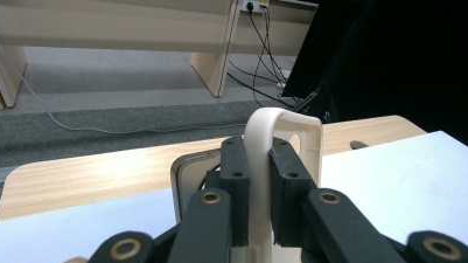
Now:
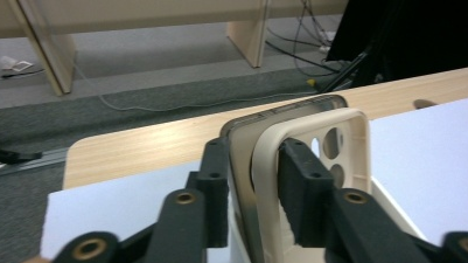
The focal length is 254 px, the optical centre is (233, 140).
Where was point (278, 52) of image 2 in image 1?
[239, 84]
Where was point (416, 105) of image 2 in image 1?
[352, 146]
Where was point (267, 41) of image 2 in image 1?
[229, 73]
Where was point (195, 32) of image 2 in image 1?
[159, 57]
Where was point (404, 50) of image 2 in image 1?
[348, 93]
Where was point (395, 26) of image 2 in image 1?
[340, 72]
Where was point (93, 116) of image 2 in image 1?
[39, 134]
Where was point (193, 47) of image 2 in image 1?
[155, 72]
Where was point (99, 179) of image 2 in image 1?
[42, 209]
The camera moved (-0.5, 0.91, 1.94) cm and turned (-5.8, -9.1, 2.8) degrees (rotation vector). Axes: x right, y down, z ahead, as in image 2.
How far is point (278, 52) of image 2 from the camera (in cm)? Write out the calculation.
Match in image 1: (239, 84)
Lens distortion: small
With the camera's turn undone = (239, 84) rotated by (5.8, 9.1, -2.8) degrees = (277, 54)
Disparity in y = 54 - 52 = 2 px, too small to triangulate
Depth ~ 194.0 cm
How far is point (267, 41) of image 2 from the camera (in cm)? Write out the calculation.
Match in image 1: (229, 73)
Lens distortion: small
With the camera's turn undone = (229, 73) rotated by (5.8, 9.1, -2.8) degrees = (266, 43)
Disparity in y = 43 - 41 = 2 px, too small to triangulate
Depth ~ 205.5 cm
